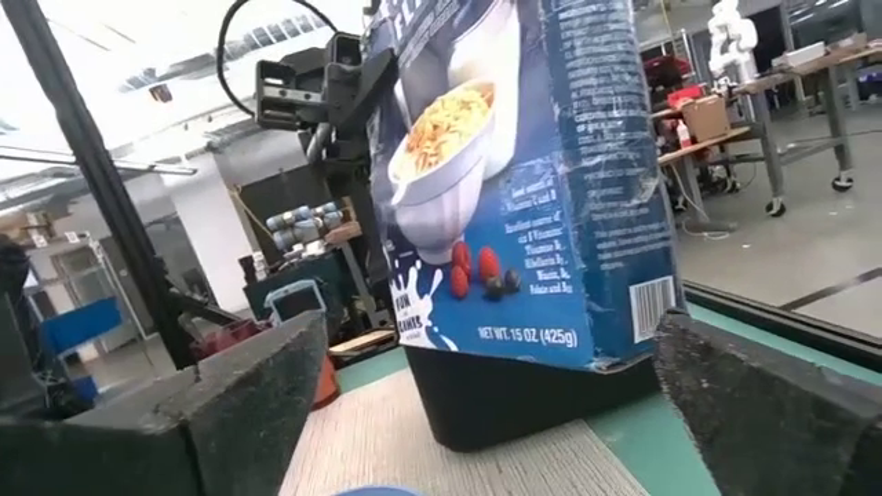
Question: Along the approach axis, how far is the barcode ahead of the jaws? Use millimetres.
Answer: 69

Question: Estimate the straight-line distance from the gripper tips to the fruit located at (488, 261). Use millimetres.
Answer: 137

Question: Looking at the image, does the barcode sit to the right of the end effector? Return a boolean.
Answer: True

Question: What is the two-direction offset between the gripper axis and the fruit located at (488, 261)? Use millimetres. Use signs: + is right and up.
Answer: [15, -36]

